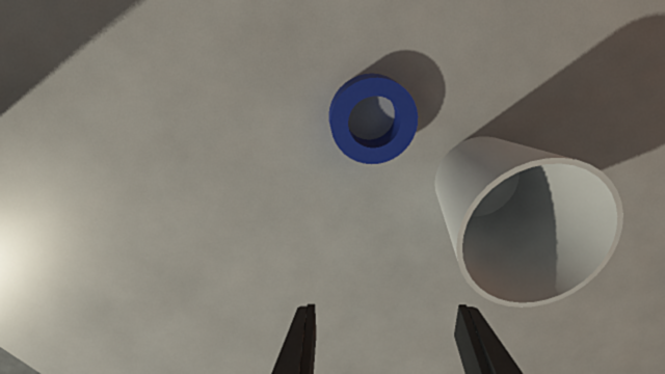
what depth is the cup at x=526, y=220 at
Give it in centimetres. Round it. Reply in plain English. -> The scene depth at the cup at x=526, y=220 is 28 cm.
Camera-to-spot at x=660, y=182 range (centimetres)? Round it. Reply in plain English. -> The spot at x=660, y=182 has a depth from the camera of 31 cm.
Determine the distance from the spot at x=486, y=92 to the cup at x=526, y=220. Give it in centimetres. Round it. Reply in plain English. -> The estimated distance from the cup at x=526, y=220 to the spot at x=486, y=92 is 9 cm.
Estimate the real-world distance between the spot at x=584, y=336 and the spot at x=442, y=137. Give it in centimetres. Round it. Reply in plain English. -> The actual distance between the spot at x=584, y=336 and the spot at x=442, y=137 is close to 22 cm.
